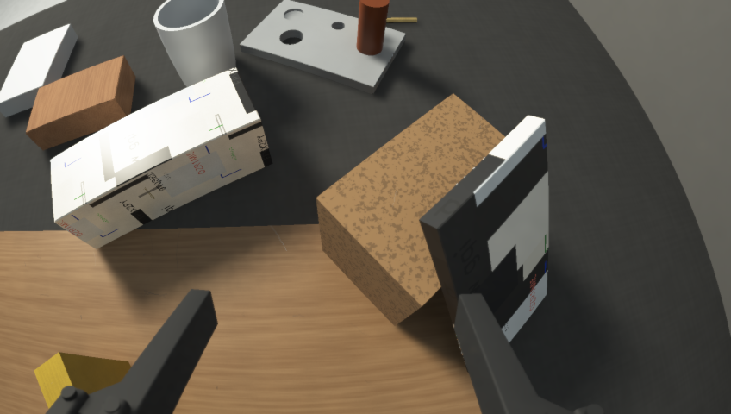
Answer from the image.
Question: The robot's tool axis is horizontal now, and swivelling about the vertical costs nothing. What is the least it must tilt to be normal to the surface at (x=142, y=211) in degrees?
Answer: Approx. 0°

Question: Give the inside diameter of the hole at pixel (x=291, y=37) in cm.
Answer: Approx. 2.5 centimeters

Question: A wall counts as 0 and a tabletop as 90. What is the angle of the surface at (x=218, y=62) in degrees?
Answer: Approx. 3°

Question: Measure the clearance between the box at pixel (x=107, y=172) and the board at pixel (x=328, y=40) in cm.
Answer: Approx. 7.0 centimeters

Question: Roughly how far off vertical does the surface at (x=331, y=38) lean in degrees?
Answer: Approx. 90°

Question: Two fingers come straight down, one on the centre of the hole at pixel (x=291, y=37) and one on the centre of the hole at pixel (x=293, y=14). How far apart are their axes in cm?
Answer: Approx. 4.1 centimeters

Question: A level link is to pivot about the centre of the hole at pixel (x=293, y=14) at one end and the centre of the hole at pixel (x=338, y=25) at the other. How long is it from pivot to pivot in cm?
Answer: Approx. 5.4 centimeters

